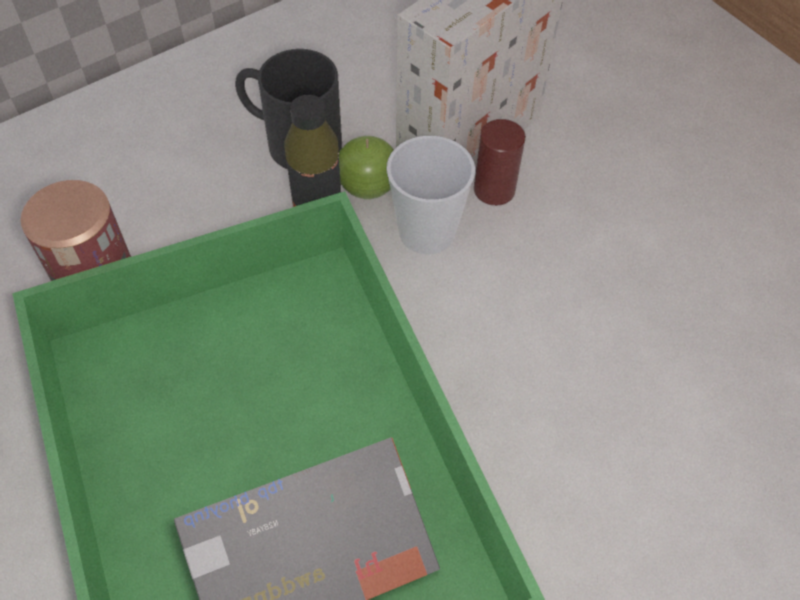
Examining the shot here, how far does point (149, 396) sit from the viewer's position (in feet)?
2.564

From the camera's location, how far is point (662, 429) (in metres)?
0.774

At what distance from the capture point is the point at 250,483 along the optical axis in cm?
73.9

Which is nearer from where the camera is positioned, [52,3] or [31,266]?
[31,266]

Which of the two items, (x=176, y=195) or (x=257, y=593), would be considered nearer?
(x=257, y=593)

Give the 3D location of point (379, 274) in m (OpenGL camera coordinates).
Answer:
(-0.018, 0.022, -0.768)

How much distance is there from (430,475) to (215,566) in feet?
0.663

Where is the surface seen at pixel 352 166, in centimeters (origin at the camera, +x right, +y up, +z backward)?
(-4.6, 13.0, -86.6)

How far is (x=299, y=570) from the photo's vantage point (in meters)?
0.628

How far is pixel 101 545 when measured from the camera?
709 millimetres

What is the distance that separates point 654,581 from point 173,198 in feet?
1.895

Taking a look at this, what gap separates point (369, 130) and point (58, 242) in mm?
361

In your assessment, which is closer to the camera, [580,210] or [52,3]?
[580,210]

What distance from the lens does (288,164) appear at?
81.8cm

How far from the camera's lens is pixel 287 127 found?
2.870 feet

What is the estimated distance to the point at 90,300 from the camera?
0.788 meters

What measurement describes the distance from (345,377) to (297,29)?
46.9 centimetres
